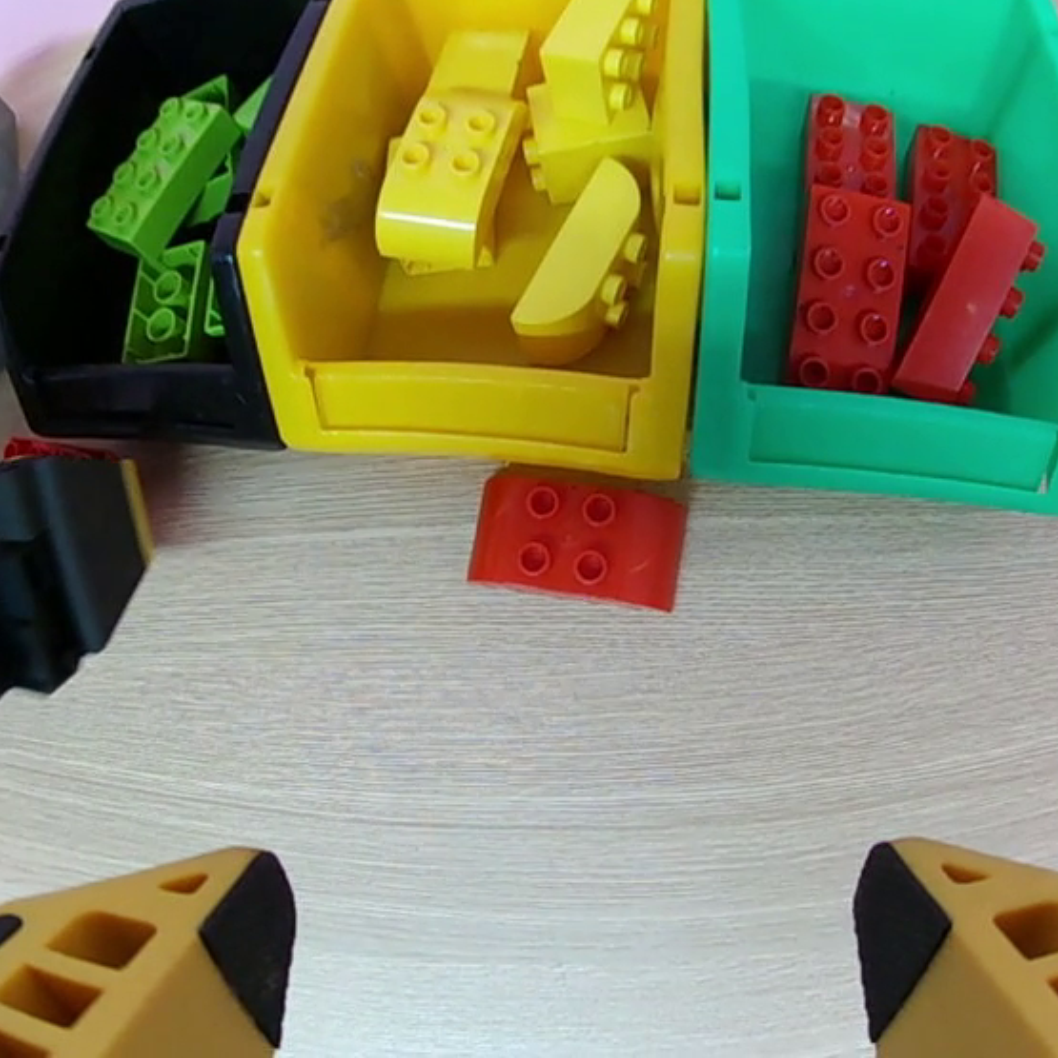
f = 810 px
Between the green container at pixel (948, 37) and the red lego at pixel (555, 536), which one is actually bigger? the green container
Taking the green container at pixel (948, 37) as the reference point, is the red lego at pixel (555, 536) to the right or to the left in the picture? left
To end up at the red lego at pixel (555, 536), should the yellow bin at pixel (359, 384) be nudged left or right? right
